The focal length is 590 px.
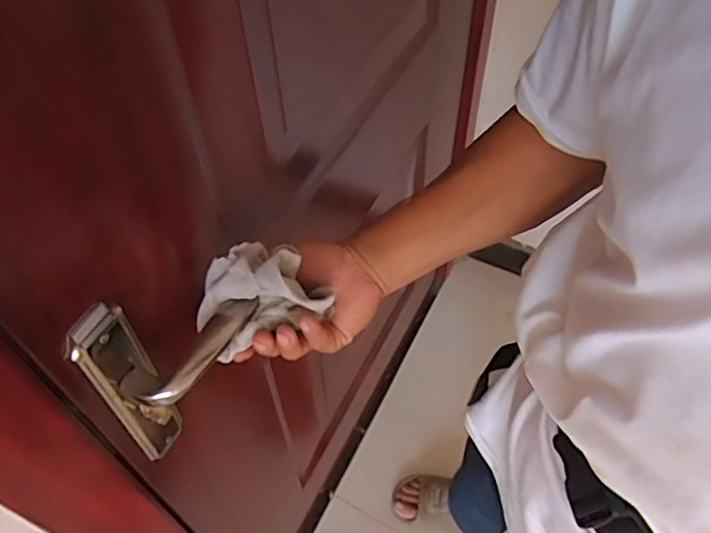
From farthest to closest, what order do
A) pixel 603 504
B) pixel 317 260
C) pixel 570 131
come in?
pixel 317 260 → pixel 570 131 → pixel 603 504

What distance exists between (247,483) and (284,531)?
129 millimetres

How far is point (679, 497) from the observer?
0.30 metres

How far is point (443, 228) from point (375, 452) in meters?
1.03

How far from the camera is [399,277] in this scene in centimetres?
52.0

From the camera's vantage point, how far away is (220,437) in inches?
52.13

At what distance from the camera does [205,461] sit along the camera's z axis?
1.29 metres

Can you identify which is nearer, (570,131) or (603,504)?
(603,504)

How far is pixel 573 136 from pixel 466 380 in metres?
1.15

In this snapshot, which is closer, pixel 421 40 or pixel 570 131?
pixel 570 131

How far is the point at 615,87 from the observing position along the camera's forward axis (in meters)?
0.31

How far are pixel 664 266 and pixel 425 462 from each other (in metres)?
1.21

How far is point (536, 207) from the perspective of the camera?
1.562ft

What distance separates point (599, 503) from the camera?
13.93 inches

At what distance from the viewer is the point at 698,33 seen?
254 millimetres

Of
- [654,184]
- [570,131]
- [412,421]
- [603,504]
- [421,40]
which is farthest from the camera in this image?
[412,421]

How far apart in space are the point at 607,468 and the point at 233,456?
3.697 ft

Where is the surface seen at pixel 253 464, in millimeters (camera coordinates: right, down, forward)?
(-233, 450, 1344)

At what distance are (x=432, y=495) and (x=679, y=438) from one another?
41.59 inches

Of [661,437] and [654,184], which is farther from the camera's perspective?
[661,437]

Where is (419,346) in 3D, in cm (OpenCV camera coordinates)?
(15.8, 20.0, 150.5)

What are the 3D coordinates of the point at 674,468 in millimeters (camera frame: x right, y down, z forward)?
(158, 100, 307)

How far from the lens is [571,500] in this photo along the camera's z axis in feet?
1.23
